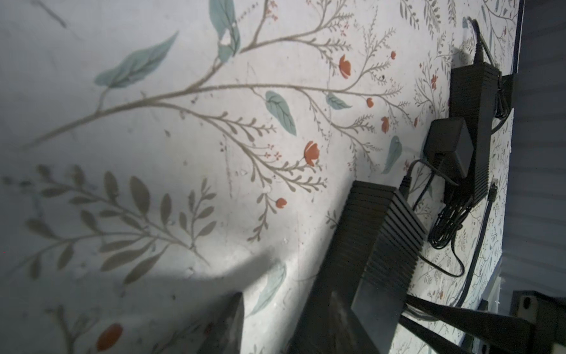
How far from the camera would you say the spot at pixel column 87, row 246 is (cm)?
About 6.4 cm
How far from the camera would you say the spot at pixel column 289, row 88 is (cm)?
About 10.4 cm
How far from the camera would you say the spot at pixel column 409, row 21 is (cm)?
About 16.8 cm
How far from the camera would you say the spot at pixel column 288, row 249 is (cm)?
About 11.2 cm
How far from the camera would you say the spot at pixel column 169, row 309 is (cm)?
About 7.9 cm
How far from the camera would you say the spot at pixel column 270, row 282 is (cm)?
About 10.7 cm
